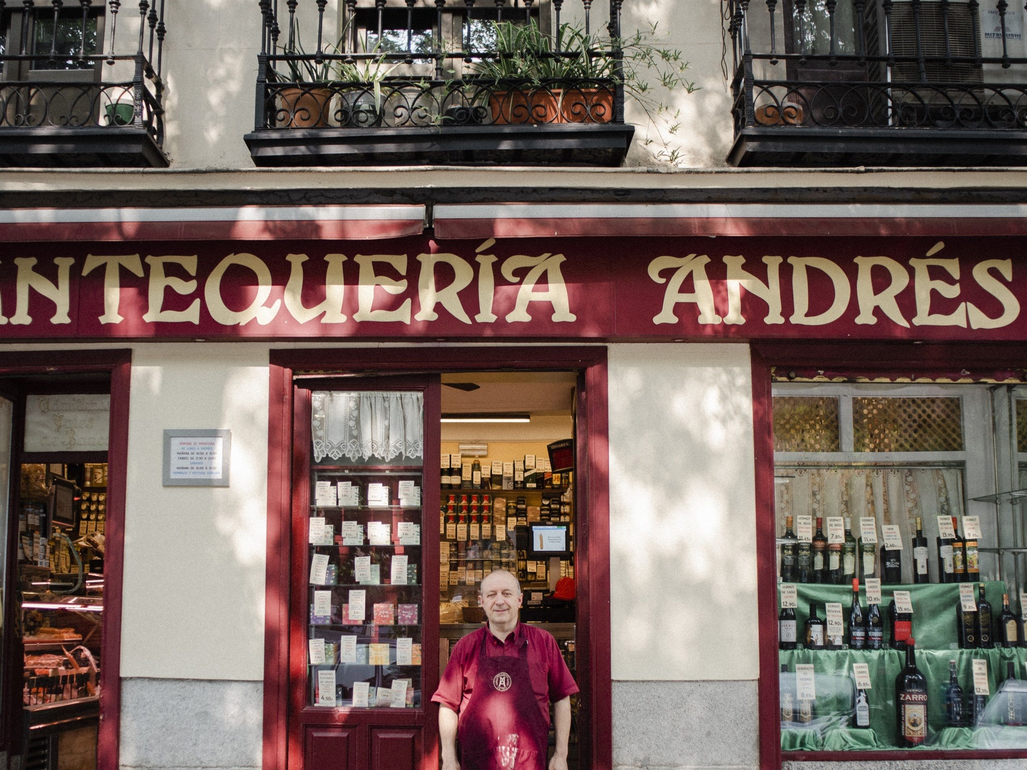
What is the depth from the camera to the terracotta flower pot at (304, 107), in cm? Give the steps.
Edges: (276, 107), (328, 107)
Physical size across the view ≈ 31.2 cm
Size in pixels = 328 - 276 = 52 px
Focal length ≈ 910 px
Depth = focal length × physical size / size in pixels = 910 × 31.2 / 52 = 546.0 cm
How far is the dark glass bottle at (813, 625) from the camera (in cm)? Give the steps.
Edges: (815, 602), (815, 649)
Physical size across the view ≈ 28.5 cm
Size in pixels = 649 - 602 = 47 px
Depth = focal length × physical size / size in pixels = 910 × 28.5 / 47 = 551.8 cm
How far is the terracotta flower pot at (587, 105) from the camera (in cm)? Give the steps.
Edges: (561, 104), (613, 104)
Physical size across the view ≈ 30.8 cm
Size in pixels = 613 - 561 = 52 px
Depth = focal length × physical size / size in pixels = 910 × 30.8 / 52 = 539.0 cm
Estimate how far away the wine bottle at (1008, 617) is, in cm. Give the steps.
Edges: (1005, 593), (1009, 648)
Physical size across the view ≈ 33.5 cm
Size in pixels = √((1009 - 1005)² + (648 - 593)²) = 55 px
Depth = focal length × physical size / size in pixels = 910 × 33.5 / 55 = 554.3 cm
